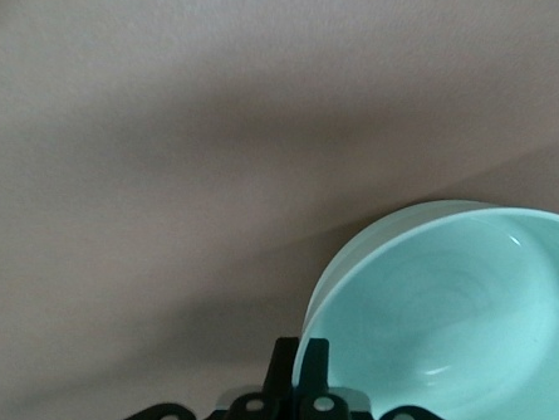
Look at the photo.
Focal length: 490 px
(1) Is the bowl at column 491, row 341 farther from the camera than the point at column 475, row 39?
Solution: yes
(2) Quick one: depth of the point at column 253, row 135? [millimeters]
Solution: 156 mm
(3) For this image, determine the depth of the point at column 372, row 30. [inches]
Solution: 5.6 in
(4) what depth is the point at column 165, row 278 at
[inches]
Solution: 6.9 in
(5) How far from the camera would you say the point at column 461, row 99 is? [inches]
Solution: 5.9 in
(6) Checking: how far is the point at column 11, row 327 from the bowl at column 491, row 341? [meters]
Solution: 0.177 m
